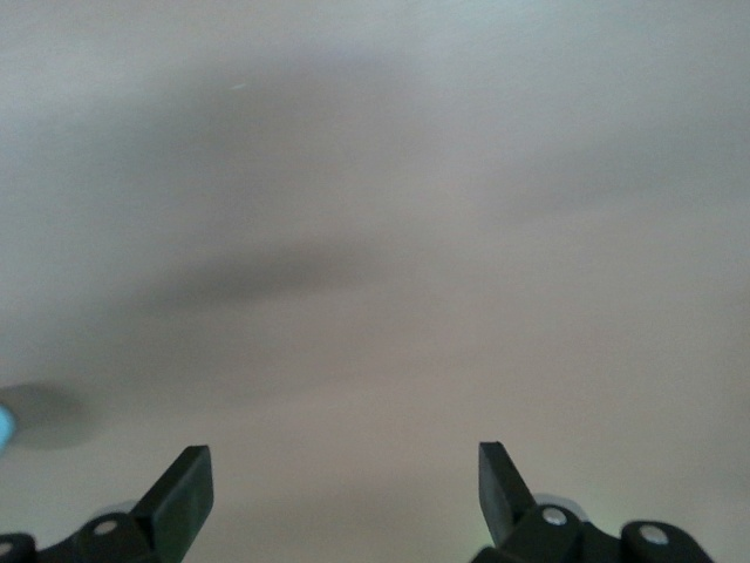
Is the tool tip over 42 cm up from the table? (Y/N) N
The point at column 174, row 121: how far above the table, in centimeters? 0.0
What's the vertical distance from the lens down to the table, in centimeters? 32.1
